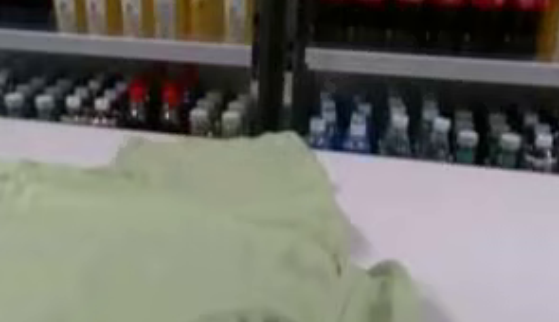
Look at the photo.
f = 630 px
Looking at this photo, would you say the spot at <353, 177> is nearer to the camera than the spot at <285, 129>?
yes
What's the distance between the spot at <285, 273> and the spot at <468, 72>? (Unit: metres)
approx 0.93 m
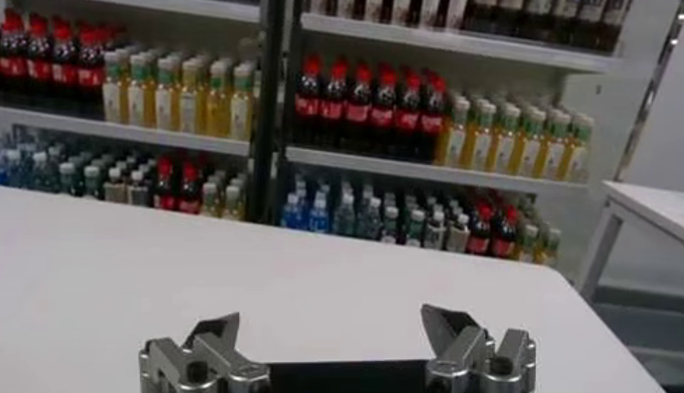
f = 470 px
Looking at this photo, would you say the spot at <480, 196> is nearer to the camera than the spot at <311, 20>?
no
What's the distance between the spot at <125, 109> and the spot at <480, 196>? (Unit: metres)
approx 1.12 m
